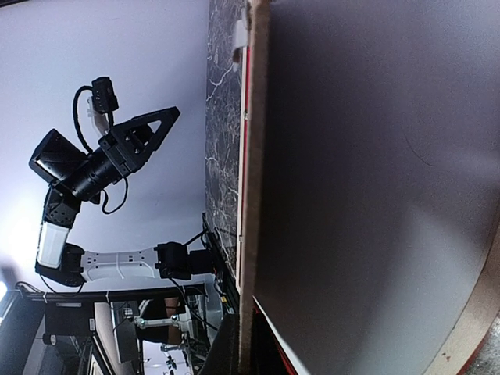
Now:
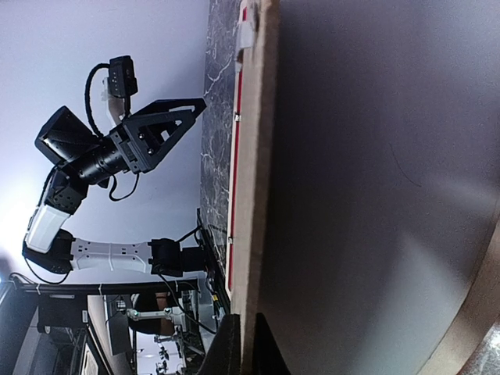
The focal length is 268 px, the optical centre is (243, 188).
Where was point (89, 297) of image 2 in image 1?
[96, 304]
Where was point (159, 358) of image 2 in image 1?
[167, 367]
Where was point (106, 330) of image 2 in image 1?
[114, 338]
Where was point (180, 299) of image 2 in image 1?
[186, 306]
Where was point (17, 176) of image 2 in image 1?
[21, 185]
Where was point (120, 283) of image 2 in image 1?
[128, 290]
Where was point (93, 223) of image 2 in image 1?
[98, 231]
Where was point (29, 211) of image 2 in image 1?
[34, 220]
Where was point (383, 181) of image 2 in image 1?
[396, 164]
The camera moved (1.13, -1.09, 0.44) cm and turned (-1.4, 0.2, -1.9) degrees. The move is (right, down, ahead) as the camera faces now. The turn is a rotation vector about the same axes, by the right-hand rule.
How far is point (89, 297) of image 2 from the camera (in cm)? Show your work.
Same point in image 1: (96, 304)
Lens distortion: too large to triangulate
Depth ≈ 93.5 cm
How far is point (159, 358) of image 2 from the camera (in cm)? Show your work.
Same point in image 1: (167, 367)
Lens distortion: too large to triangulate
Depth ≈ 332.5 cm
